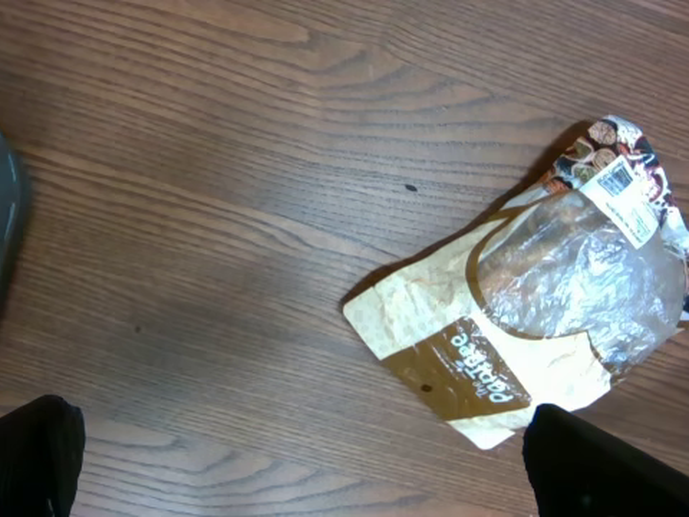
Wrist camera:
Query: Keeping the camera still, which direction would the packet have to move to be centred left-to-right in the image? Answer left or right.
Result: Left.
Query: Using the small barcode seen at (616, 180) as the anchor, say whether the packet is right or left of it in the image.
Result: Left.
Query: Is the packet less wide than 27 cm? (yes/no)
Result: Yes.
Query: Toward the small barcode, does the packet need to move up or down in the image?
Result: Up.
